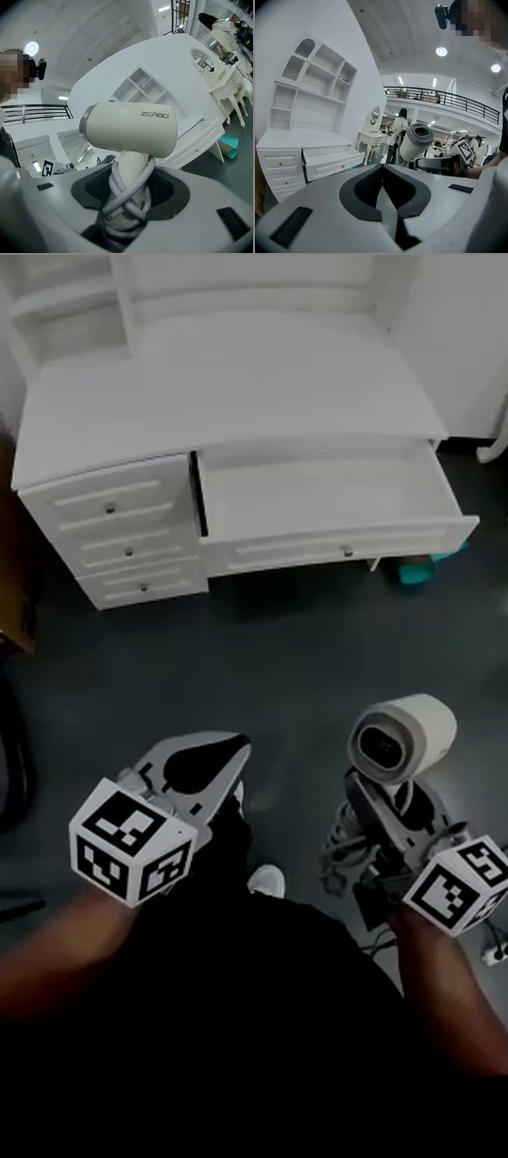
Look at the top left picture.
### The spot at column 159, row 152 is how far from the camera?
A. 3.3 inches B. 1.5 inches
A

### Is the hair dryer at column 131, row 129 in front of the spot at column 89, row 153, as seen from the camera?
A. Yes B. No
A

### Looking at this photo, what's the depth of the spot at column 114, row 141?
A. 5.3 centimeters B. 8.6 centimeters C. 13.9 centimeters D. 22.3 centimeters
B

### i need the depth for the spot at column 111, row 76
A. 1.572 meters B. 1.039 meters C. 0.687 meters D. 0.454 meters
A

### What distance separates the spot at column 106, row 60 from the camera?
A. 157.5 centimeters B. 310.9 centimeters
A

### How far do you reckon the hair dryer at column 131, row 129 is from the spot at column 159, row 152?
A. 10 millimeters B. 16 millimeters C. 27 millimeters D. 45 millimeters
D

